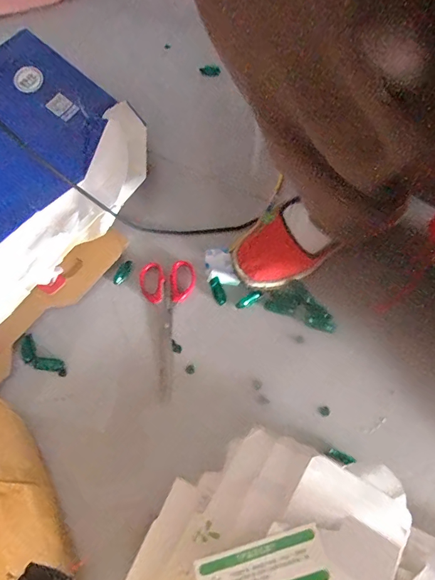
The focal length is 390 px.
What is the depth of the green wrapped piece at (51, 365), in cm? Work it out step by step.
Endpoints: (31, 362), (67, 372)
True size ≈ 4.2 cm
Size in the image = √((67 − 31)² + (372 − 362)²) = 37 px
Depth = focal length × true size / size in the image = 390 × 4.2 / 37 = 44.3 cm
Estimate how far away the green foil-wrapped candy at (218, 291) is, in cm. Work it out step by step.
Endpoints: (211, 278), (224, 304)
True size ≈ 3.5 cm
Size in the image = √((224 − 211)² + (304 − 278)²) = 29 px
Depth = focal length × true size / size in the image = 390 × 3.5 / 29 = 47.1 cm
